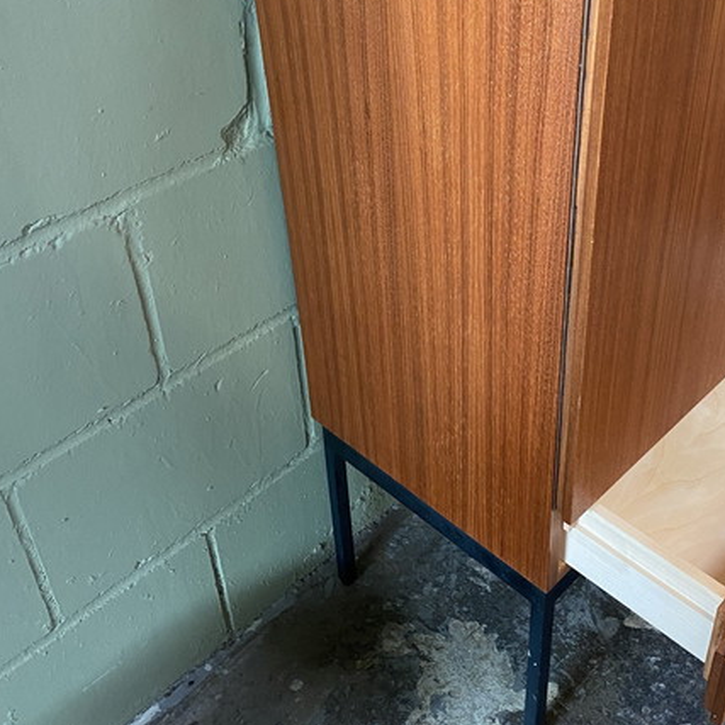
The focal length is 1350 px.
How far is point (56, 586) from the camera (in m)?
1.474
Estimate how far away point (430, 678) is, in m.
1.682
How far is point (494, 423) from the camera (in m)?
1.363
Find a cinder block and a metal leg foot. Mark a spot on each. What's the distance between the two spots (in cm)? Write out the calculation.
Cinder block: at (165, 467), depth ≈ 153.7 cm
Metal leg foot: at (539, 666), depth ≈ 152.4 cm
Difference across the image ≈ 47.9 cm
Depth difference = 153.7 − 152.4 = 1.3 cm
Distance = √(difference across the image² + depth difference²) = √(47.9² + 1.3²) = 47.9 cm
